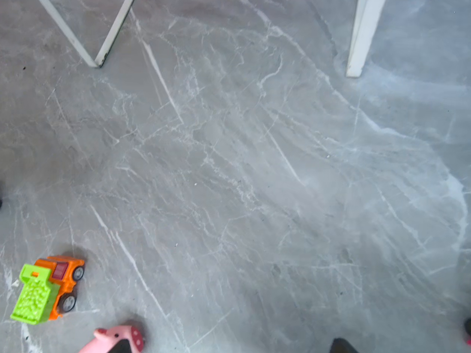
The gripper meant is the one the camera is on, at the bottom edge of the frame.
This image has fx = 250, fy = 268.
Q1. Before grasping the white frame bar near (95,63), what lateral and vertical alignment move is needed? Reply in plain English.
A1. Before approaching the white frame bar near (95,63), the arm must first move 15.1 cm left and 9.5 cm up.

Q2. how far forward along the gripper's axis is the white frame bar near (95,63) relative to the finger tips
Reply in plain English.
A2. Looking down the gripper's axis, the fingertips are behind the white frame bar near (95,63) by 26.9 cm.

